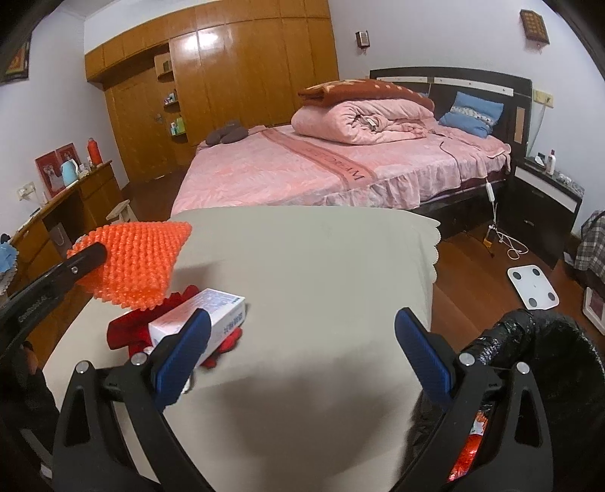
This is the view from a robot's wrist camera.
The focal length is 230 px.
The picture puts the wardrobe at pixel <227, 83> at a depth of 234.6 cm.
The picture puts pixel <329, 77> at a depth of 269.4 cm.
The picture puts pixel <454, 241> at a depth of 105.8 cm.
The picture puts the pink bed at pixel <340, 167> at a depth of 81.1 cm.
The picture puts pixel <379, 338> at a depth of 22.1 cm.
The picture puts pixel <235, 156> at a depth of 112.7 cm.
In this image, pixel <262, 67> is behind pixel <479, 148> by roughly 140.6 cm.
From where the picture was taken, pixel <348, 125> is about 95.3 cm away.
